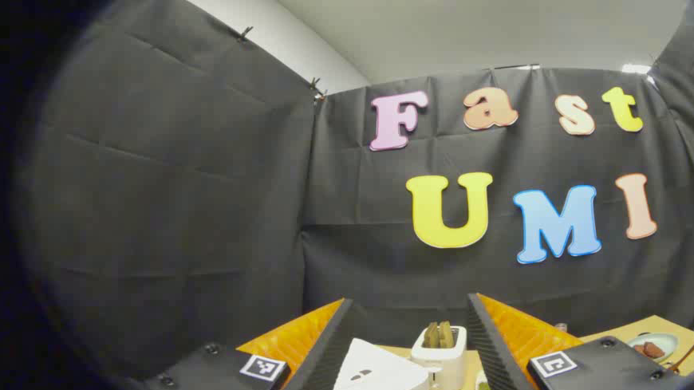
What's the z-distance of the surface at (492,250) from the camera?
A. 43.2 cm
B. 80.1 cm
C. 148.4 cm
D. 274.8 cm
B. 80.1 cm

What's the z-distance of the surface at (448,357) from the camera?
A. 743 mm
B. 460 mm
B. 460 mm

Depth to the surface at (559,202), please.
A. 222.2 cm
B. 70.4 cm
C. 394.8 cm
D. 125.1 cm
B. 70.4 cm

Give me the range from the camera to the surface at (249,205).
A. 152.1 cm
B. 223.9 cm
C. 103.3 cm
C. 103.3 cm

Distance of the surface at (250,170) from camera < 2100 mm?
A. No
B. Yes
B. Yes

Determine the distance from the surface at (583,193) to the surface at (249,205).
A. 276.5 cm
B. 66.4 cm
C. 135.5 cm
C. 135.5 cm

